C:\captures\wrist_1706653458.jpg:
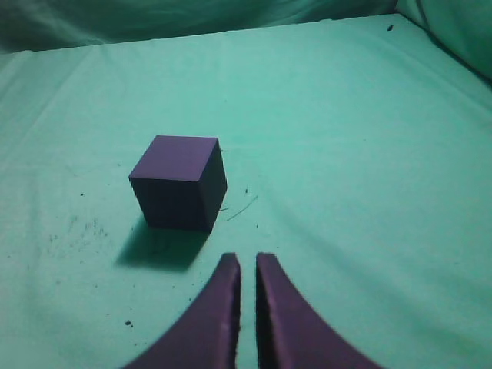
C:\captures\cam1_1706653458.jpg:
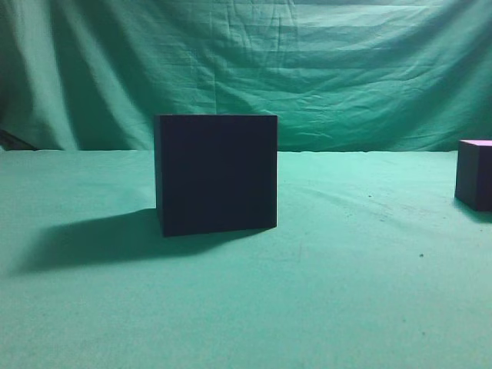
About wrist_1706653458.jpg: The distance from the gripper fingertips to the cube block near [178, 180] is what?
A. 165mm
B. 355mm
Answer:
A
